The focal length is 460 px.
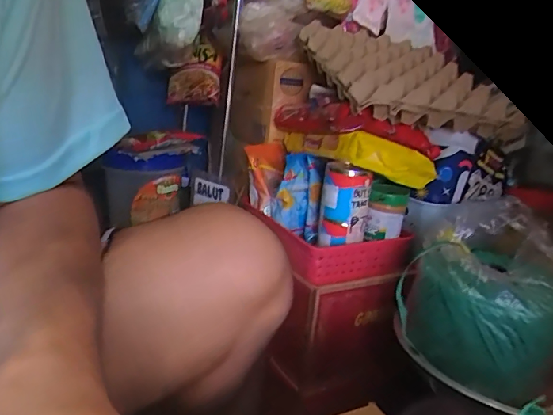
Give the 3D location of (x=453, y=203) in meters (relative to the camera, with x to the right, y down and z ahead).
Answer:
(0.311, -0.008, 0.810)

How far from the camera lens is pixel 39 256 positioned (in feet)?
0.83

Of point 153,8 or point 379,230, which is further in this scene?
point 153,8

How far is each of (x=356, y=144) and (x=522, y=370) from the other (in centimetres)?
36.3

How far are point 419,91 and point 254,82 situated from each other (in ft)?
1.16

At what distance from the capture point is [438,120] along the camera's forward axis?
0.71 m

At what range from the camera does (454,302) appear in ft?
1.83

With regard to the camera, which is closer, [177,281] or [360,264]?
[177,281]

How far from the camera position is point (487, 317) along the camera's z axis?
55.3cm

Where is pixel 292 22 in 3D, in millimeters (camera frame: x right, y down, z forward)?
(31, -350, 872)

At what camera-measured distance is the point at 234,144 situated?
0.98 meters

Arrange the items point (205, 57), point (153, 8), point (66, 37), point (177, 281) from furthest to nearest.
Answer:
point (205, 57) → point (153, 8) → point (177, 281) → point (66, 37)

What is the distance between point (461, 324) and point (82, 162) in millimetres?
475

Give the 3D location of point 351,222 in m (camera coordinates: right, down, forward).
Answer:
(0.117, 0.024, 0.723)

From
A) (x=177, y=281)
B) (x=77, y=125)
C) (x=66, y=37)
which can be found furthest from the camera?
(x=177, y=281)

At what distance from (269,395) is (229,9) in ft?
2.37

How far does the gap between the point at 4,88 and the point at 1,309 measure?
0.390 ft

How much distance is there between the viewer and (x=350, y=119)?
678mm

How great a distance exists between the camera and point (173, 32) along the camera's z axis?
0.86 metres

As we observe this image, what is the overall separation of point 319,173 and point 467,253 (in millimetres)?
287

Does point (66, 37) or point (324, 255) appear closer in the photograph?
point (66, 37)

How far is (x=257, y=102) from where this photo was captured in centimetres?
92.3

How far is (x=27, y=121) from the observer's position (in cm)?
27.7
